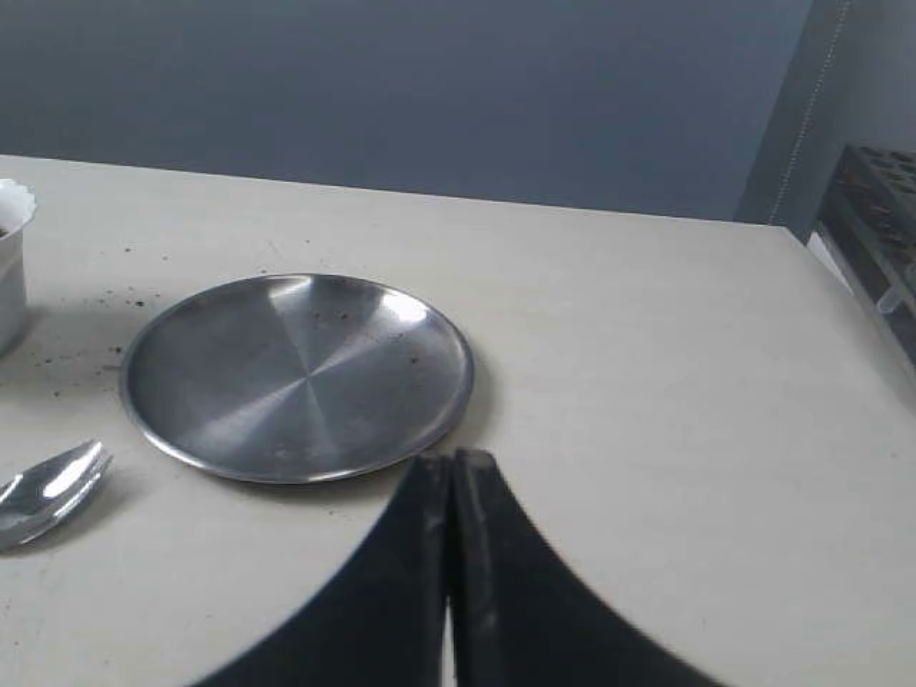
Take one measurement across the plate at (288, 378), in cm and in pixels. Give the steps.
Real span ≈ 19.6 cm
Edges: (122, 379), (473, 379)
Span in pixels = 473 - 122 = 351 px
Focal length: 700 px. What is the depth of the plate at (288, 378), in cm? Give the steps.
Depth = focal length × real span / span in pixels = 700 × 19.6 / 351 = 39.1 cm
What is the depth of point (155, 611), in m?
0.293
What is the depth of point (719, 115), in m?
0.946
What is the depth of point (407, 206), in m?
0.653
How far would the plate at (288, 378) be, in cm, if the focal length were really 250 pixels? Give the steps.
Depth = focal length × real span / span in pixels = 250 × 19.6 / 351 = 14.0 cm
